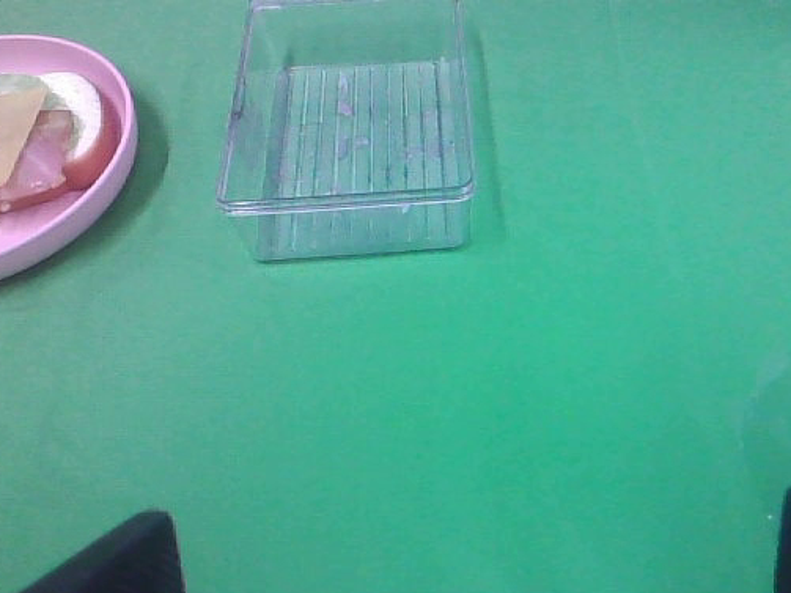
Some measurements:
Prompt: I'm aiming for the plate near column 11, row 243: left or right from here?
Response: left

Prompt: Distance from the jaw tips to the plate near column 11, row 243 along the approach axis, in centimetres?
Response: 33.8 cm

